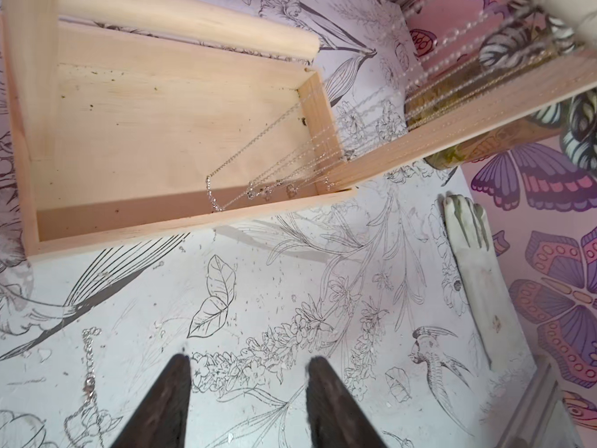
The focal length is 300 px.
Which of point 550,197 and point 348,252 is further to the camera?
point 550,197

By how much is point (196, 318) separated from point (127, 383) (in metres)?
0.062

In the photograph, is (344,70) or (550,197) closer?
(344,70)

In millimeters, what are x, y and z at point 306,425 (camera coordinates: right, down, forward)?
(4, 170, 288)

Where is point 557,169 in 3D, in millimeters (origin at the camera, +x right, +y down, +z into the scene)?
(436, -91, 588)

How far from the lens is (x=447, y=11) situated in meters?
0.629

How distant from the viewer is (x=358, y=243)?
1.286 ft

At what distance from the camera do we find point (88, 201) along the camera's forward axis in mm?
198

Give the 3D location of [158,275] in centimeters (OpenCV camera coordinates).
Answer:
(-11.2, 3.8, 22.4)

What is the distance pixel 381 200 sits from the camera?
17.52 inches

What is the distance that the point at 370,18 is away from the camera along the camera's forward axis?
55.6 centimetres

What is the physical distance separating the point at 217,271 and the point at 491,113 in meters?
0.237

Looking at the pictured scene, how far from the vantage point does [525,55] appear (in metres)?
0.367

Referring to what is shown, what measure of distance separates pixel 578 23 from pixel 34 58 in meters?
0.208

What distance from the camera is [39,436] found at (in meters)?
0.163

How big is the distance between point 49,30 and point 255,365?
25.6 cm

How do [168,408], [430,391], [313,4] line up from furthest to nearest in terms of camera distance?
[313,4]
[430,391]
[168,408]

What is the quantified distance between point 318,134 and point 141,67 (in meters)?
0.206

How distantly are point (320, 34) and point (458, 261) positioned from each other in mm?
401

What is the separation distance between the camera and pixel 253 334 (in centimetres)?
27.0

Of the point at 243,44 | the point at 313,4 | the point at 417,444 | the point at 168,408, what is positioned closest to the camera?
the point at 168,408

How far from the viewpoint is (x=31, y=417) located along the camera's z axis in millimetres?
162

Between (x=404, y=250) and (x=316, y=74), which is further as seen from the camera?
(x=404, y=250)
